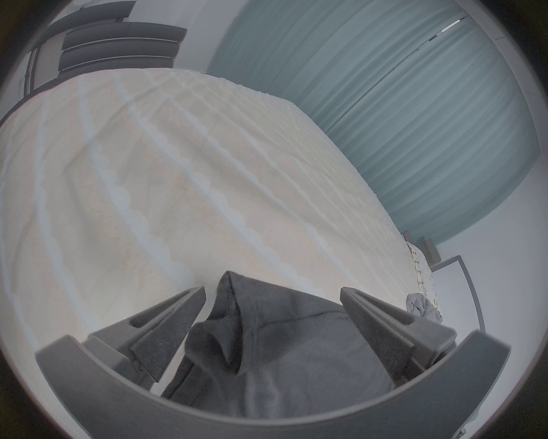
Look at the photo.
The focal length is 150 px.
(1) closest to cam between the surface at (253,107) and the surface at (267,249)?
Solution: The surface at (267,249).
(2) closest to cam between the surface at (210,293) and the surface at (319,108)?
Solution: The surface at (210,293).
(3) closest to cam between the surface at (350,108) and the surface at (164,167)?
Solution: The surface at (164,167).
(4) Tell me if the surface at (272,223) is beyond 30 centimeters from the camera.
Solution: No.
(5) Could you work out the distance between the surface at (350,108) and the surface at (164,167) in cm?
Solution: 138.0 centimeters.
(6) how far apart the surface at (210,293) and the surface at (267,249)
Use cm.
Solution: 7.6 centimeters.
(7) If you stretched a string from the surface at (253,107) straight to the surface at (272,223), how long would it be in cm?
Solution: 39.7 centimeters.
